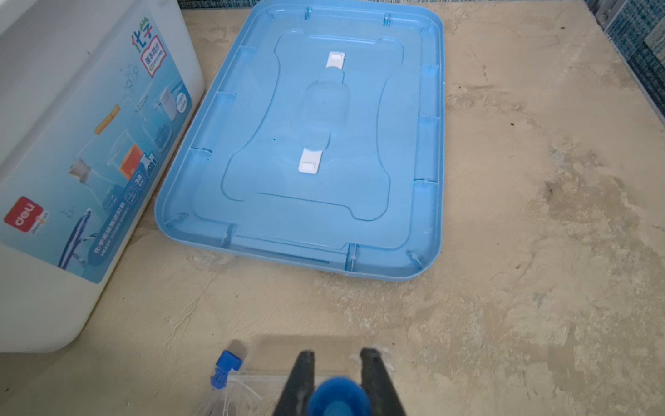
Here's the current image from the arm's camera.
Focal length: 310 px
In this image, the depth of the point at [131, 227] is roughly 26.5cm.
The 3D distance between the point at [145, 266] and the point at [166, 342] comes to 6.5cm.
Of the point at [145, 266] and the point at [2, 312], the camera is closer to the point at [2, 312].
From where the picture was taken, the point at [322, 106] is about 32.7cm away.
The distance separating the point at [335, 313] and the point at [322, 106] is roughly 19.9cm.
